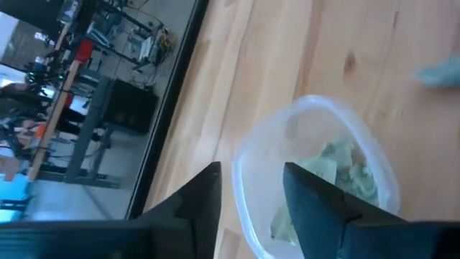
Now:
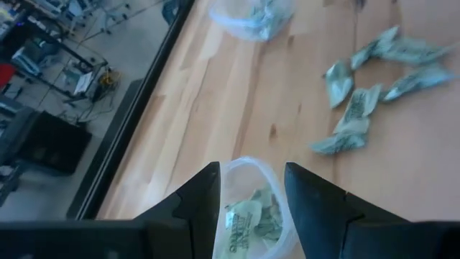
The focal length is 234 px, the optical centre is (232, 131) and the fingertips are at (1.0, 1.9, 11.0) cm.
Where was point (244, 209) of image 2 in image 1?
[310, 169]
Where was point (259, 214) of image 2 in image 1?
[334, 176]
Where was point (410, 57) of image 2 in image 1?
out of view
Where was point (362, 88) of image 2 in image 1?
out of view
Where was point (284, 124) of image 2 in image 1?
[368, 50]
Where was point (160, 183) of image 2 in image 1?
[211, 138]
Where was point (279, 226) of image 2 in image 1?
[364, 194]
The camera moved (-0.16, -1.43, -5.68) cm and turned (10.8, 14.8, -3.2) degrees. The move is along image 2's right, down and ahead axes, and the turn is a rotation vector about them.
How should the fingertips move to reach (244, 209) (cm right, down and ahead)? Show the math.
Match in image 1: (310, 169)
Lens distortion: small
With the camera's turn undone = (310, 169) rotated by (-10.8, -14.8, 3.2) degrees = (246, 216)
Shift in y = 216 − 209 = 7 px, too small to triangulate
Depth by eye ≈ 21.0 cm
Right of the camera = (x − centre x) × depth / focal length = (244 − 232) × 21.0 / 234 = 1.1 cm
Down from the camera = (y − centre y) × depth / focal length = (209 − 131) × 21.0 / 234 = 7.0 cm
Offset = (right, down, depth) − fingertips = (1.1, 7.0, 21.0) − (1.0, 1.9, 11.0) = (0.1, 5.1, 10.0) cm
If I closed now, would that point be between the fingertips? no
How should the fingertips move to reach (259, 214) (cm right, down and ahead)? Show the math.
Match in image 1: (334, 176)
Lens distortion: small
With the camera's turn undone = (334, 176) rotated by (-10.8, -14.8, 3.2) degrees = (268, 223)
Shift in x = 268 − 259 = 9 px, too small to triangulate
Depth by eye ≈ 19.7 cm
Right of the camera = (x − centre x) × depth / focal length = (259 − 232) × 19.7 / 234 = 2.3 cm
Down from the camera = (y − centre y) × depth / focal length = (214 − 131) × 19.7 / 234 = 7.0 cm
Offset = (right, down, depth) − fingertips = (2.3, 7.0, 19.7) − (1.0, 1.9, 11.0) = (1.3, 5.1, 8.7) cm
If I closed now, would that point be between the fingertips? no
